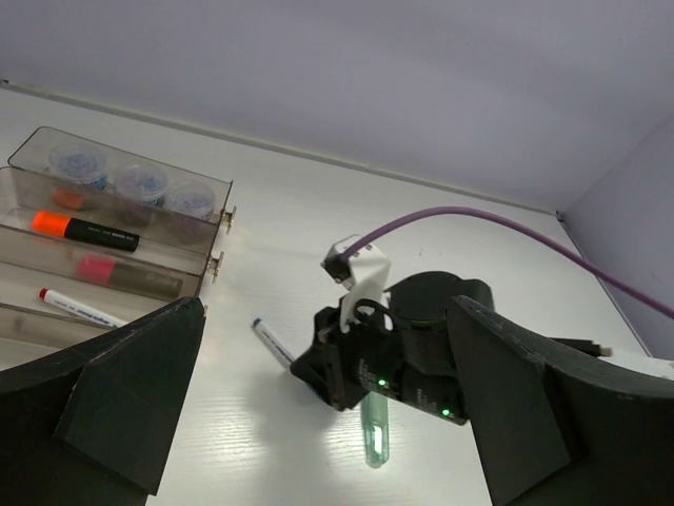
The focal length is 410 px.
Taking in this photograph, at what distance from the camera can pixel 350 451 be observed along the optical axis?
43.4 centimetres

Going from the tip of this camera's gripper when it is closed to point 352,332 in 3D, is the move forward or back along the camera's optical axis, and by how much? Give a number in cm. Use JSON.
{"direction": "forward", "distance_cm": 21.4}

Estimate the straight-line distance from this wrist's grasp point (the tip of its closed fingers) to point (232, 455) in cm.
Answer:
30.8

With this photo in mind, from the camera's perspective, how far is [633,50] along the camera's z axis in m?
0.720

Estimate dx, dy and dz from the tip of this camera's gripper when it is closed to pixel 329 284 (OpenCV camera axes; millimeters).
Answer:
(-9, 18, 420)

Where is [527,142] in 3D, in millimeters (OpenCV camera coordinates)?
(388, -240, 848)

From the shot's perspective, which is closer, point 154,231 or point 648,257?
point 154,231

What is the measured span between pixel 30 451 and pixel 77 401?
0.013 metres

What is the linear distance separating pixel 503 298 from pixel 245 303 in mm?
442

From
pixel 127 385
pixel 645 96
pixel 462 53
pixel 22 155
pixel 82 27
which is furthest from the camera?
pixel 645 96

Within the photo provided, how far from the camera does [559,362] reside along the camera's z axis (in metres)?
0.084

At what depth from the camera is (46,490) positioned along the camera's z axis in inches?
2.96

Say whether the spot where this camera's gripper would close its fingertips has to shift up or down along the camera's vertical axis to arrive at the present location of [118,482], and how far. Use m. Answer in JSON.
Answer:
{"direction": "down", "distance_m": 0.036}

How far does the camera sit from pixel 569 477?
0.073 m

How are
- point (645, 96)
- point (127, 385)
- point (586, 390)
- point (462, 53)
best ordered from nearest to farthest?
point (586, 390)
point (127, 385)
point (462, 53)
point (645, 96)

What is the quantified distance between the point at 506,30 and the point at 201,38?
478 mm

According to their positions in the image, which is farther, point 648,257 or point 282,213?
point 648,257

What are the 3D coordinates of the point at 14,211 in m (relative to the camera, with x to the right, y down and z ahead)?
(-0.363, -0.053, 0.453)

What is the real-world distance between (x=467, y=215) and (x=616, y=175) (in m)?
0.410

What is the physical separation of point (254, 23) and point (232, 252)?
34.0 cm

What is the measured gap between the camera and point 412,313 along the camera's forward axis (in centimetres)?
28.3

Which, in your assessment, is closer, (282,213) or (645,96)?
(282,213)

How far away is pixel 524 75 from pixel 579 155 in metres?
0.279

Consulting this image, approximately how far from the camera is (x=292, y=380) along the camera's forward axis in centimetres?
46.0

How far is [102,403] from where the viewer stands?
3.51 inches

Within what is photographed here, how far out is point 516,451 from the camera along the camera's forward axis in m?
0.094

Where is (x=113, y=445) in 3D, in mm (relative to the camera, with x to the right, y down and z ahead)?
(-52, 42, 93)
